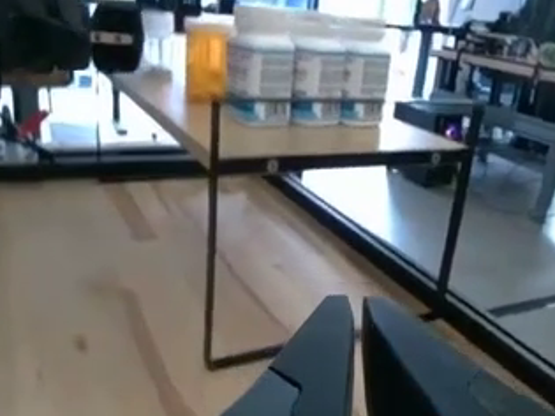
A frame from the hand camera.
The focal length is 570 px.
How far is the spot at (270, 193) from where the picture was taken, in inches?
28.5 inches
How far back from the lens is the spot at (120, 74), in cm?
56.8 centimetres
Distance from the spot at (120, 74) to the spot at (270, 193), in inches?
9.3 inches
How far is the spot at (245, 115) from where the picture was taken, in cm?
41.5 centimetres
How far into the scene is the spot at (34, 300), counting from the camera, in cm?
45.0 centimetres
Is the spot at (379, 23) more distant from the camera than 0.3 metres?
yep
